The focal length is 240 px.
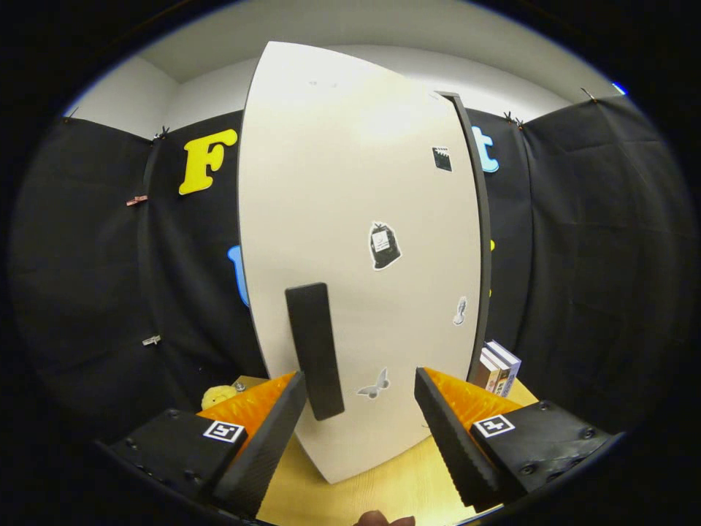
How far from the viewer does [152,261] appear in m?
0.735

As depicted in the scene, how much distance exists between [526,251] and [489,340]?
44.2 cm

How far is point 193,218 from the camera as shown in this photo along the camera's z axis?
77.5cm

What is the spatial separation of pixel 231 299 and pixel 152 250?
1.420 feet

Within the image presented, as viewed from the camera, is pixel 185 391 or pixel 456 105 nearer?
pixel 456 105

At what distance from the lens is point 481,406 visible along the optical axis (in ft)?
0.253

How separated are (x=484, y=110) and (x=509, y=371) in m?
1.088

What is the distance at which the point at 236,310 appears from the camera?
0.814 m

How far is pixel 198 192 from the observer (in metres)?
0.766

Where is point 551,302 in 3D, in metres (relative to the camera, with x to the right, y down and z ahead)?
(0.779, 0.167, 0.673)

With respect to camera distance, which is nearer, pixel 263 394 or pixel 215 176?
pixel 263 394

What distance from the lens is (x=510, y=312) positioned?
797 mm

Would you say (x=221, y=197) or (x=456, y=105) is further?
(x=221, y=197)

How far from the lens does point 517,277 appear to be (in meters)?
0.775

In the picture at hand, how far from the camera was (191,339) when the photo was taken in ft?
2.596

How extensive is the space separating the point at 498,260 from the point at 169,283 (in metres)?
1.301

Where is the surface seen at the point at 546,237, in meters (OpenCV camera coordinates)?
(0.753, -0.123, 0.691)
